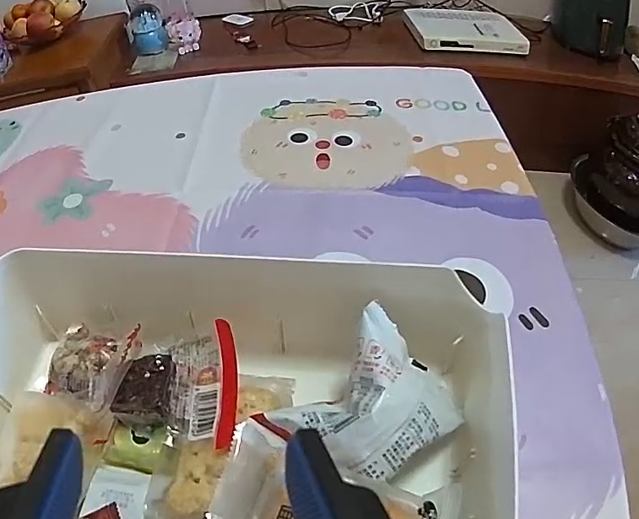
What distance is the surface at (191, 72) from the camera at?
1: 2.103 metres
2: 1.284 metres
2
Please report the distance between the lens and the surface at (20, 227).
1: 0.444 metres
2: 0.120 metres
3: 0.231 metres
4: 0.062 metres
1
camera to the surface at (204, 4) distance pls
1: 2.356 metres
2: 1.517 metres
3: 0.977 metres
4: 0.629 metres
2
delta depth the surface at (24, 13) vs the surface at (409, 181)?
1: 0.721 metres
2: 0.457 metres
1
